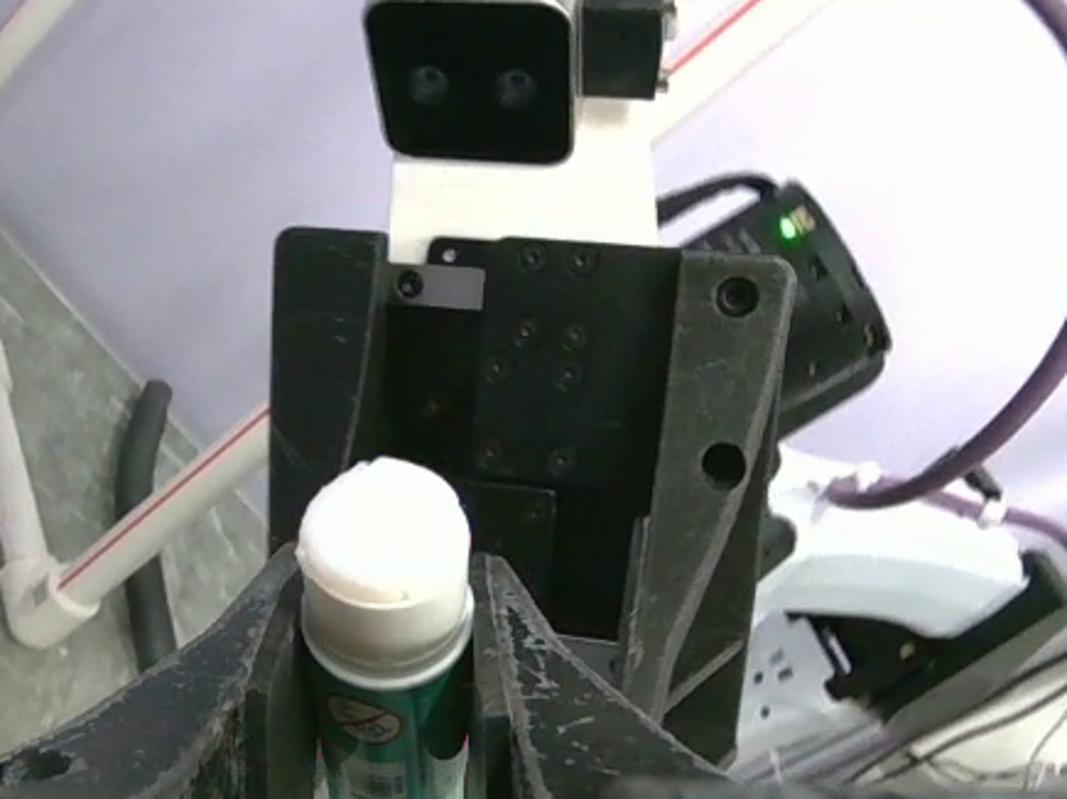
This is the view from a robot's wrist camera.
Do you know how wide the small white cap located at column 386, row 530 is, in metres? Answer in JSON. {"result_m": 0.017}
Which of these two is further from the camera: the small white cap located at column 386, row 530, the barcode? Answer in JSON. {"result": "barcode"}
